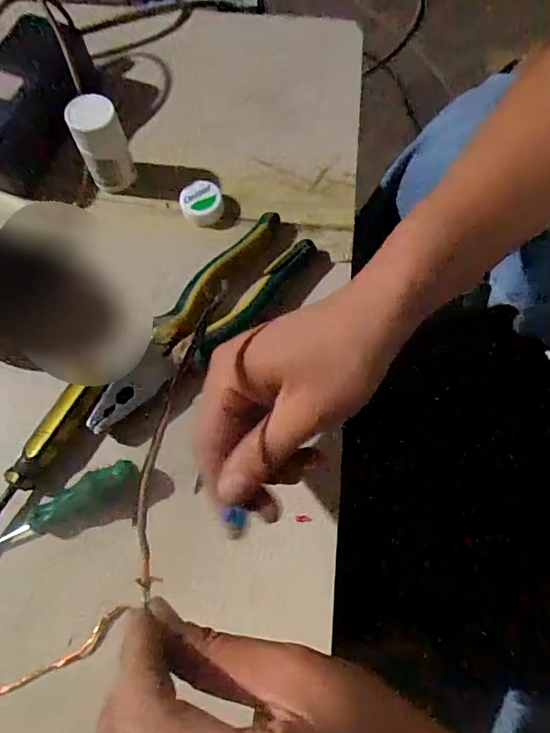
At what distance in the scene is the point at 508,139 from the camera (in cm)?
26.2

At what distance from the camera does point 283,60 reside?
0.384m

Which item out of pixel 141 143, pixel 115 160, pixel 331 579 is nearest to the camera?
pixel 331 579

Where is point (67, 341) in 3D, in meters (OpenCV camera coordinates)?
(-0.158, -0.019, 0.366)

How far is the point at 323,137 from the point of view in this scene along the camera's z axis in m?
0.417

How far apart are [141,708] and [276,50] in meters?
0.423

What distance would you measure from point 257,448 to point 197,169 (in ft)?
0.859

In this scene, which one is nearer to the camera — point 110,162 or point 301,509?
point 301,509

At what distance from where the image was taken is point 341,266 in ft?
1.163

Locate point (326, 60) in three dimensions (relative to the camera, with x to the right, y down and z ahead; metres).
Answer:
(0.040, -0.240, 0.378)

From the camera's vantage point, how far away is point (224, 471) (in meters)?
0.229

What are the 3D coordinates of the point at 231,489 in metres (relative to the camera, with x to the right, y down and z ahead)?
(-0.020, 0.058, 0.226)

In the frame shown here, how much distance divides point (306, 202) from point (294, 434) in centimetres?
22.2

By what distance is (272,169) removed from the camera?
0.388m

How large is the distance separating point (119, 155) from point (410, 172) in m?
0.225

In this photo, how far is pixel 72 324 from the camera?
1.193 feet

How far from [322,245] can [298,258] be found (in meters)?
0.029

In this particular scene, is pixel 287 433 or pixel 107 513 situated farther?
pixel 107 513

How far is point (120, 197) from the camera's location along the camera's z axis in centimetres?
37.5

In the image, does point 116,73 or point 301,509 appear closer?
point 301,509

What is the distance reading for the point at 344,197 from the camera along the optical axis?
0.376m

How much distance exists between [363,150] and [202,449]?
13.23 inches

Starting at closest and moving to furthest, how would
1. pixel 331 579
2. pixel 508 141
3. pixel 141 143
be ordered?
pixel 508 141, pixel 331 579, pixel 141 143
